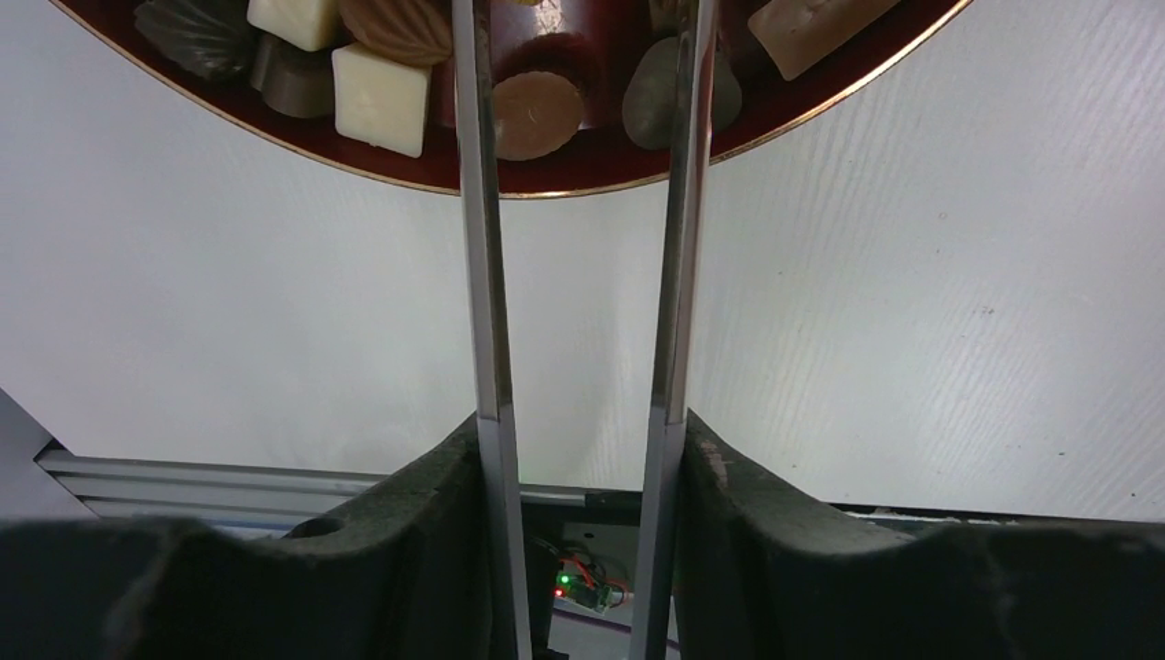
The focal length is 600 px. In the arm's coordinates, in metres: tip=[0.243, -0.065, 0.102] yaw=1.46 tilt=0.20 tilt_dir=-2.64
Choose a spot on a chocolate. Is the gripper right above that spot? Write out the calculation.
Chocolate: at (199, 30)
Where the gripper would land: (614, 215)
Gap right in the image ≈ -0.110 m
Gap up in the image ≈ 0.069 m
Image right, in the arm's axes = (cos(yaw), sin(yaw)) = (cos(1.46), sin(1.46)) = (0.111, 0.994)
Image up, in the arm's axes = (-sin(yaw), cos(yaw)) = (-0.994, 0.111)
Move = gap right × image right + gap up × image up = -0.110 × (0.111, 0.994) + 0.069 × (-0.994, 0.111) = (-0.081, -0.102) m
Goal = tip + move = (0.243, -0.065) + (-0.081, -0.102) = (0.162, -0.167) m
Distance to move = √((-0.081)² + (-0.102)²) = 0.130 m
Lined up (within 0.02 m)? 0.130 ≥ 0.02, so no
